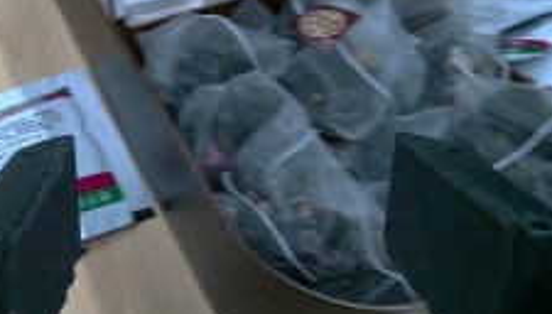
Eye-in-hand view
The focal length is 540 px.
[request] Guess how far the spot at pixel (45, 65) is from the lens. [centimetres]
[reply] About 23.3 cm.
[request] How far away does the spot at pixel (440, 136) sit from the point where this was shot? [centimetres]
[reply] About 17.9 cm.
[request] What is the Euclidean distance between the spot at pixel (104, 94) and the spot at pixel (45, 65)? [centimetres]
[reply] About 4.0 cm.
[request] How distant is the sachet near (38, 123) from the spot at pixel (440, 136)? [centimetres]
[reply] About 15.4 cm.
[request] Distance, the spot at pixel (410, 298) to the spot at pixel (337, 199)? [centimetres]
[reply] About 3.2 cm.
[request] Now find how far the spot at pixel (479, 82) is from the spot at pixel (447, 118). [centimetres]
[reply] About 2.4 cm.
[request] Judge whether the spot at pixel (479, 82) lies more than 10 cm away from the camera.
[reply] Yes.
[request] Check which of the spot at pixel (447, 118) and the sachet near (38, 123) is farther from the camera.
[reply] The sachet near (38, 123).
